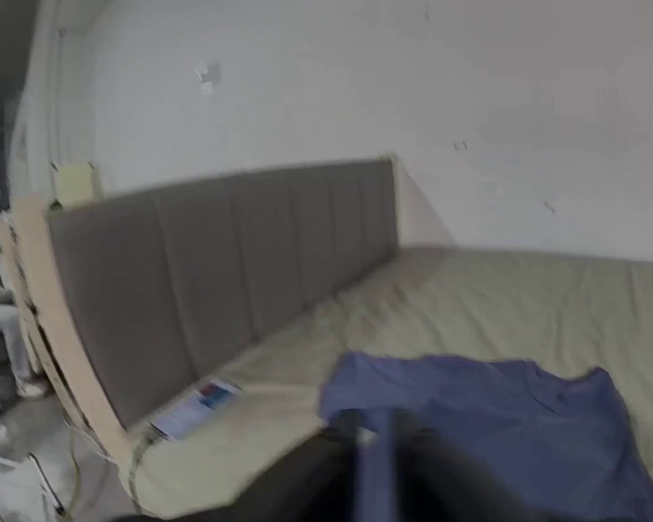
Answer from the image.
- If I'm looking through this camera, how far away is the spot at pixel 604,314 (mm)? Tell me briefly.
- That's 533 millimeters.
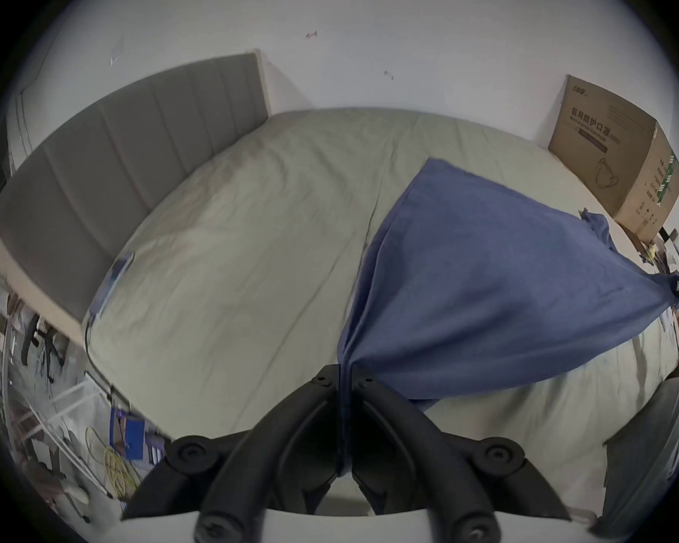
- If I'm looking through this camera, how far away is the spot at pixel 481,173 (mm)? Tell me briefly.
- That's 382 millimeters.
